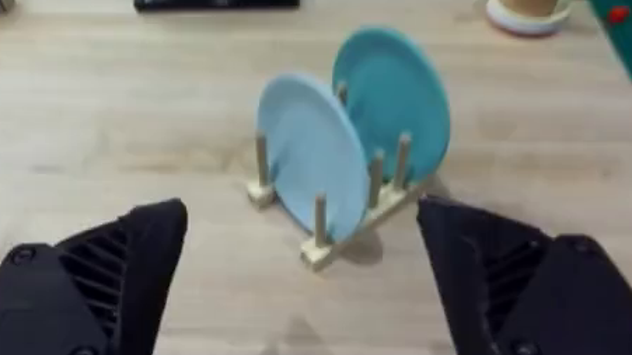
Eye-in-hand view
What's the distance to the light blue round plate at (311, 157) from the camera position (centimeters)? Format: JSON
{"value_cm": 34.2}
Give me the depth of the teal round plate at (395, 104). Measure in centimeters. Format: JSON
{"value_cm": 36.9}
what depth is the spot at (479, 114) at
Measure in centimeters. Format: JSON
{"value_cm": 46.5}
